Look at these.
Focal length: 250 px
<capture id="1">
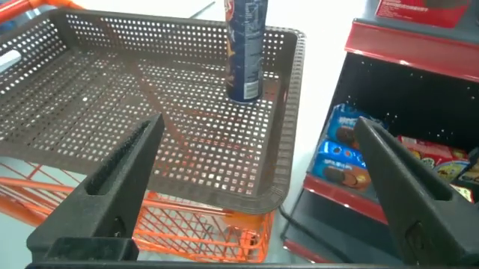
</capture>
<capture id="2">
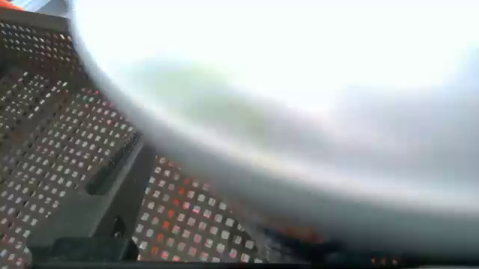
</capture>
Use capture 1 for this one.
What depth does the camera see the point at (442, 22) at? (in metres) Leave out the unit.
0.306

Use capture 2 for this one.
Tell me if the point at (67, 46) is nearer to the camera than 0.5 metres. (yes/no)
Yes

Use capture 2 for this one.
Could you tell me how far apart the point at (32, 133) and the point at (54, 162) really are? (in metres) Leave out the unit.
0.057

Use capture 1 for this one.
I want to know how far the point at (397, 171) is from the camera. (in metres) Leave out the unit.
0.094

